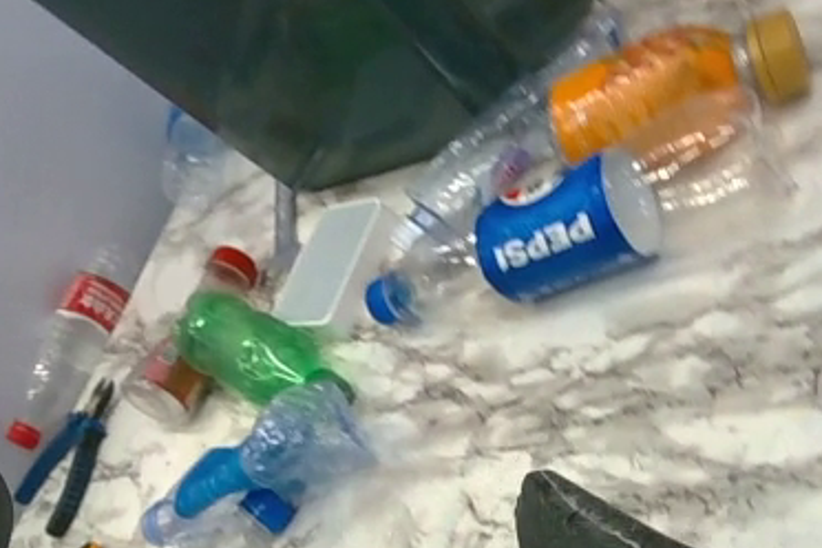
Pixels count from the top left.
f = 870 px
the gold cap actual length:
1.7 in
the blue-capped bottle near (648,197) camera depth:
16.4 in
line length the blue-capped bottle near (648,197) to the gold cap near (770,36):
3.5 in
